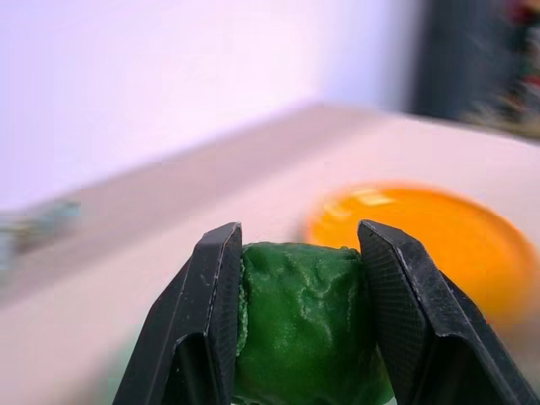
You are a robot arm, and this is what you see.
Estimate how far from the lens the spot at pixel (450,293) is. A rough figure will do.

7 centimeters

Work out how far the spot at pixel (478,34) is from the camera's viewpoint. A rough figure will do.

92 centimeters

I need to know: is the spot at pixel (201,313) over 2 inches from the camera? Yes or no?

yes

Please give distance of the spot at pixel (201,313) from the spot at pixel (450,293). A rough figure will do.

5 centimeters

